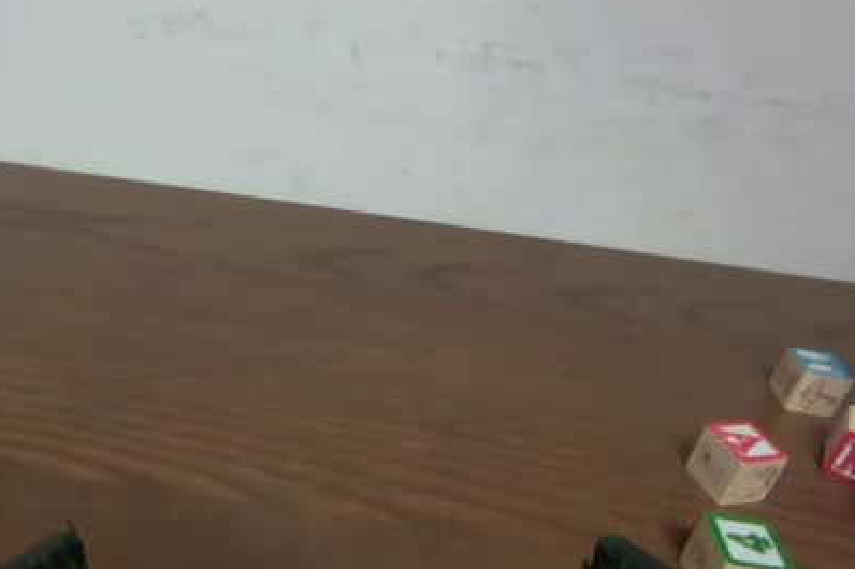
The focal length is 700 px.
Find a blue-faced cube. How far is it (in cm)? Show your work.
Location: (813, 376)
Edges: (804, 413), (818, 350)
Apparent size = √((818 − 804)² + (413 − 350)²) = 65 px
Actual size ≈ 4.0 cm
Depth = focal length × actual size ÷ apparent size = 700 × 4.0 ÷ 65 = 43.1 cm
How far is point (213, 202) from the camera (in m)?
0.597
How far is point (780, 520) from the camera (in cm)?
35.3
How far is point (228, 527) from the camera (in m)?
0.309
